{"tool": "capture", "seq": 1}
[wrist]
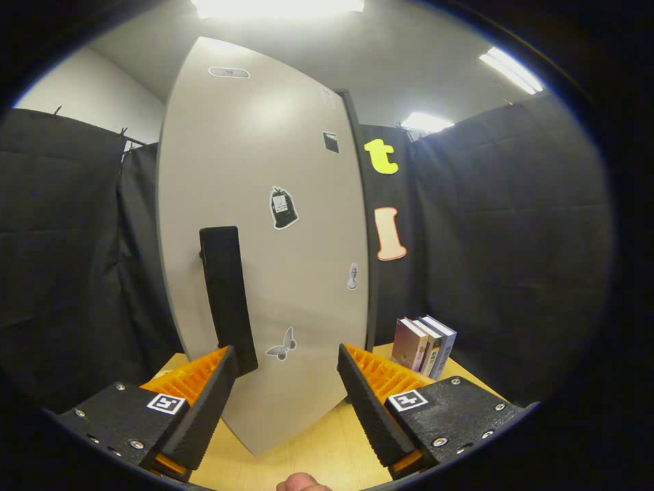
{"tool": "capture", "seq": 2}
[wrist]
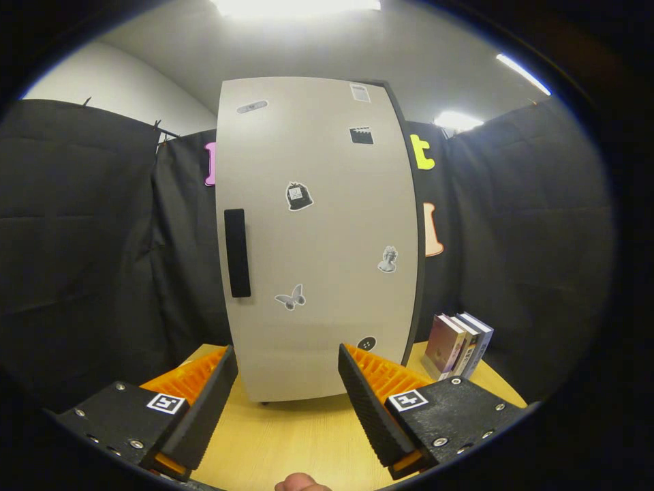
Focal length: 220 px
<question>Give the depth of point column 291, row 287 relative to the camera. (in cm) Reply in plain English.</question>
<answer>31.7 centimetres.</answer>
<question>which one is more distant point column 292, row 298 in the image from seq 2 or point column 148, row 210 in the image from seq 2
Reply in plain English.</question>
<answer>Point column 148, row 210 in the image from seq 2 is further away.</answer>
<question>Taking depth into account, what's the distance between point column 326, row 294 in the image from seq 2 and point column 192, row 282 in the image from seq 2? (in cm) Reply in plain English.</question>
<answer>Estimated: 86.8 centimetres.</answer>
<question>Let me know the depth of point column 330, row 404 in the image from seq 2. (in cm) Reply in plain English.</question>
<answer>Approximately 48.4 centimetres.</answer>
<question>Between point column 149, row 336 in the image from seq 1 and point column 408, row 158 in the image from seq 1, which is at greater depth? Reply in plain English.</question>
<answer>Looks like point column 408, row 158 in the image from seq 1.</answer>
